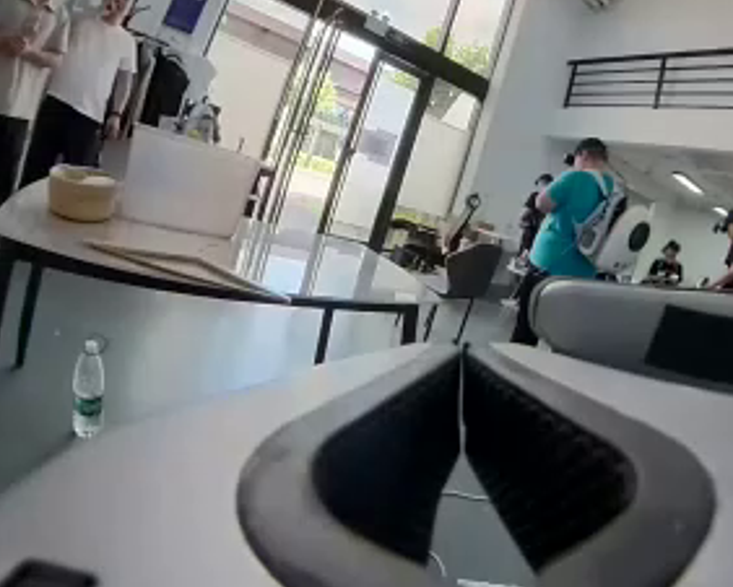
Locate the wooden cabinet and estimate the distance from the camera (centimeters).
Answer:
Wooden cabinet not found.
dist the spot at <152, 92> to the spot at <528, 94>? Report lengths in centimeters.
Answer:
About 476 cm.
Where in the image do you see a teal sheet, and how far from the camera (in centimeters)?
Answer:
Not in view.
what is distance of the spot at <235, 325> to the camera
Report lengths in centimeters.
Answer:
About 280 cm.
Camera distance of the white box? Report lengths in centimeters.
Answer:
About 104 cm.
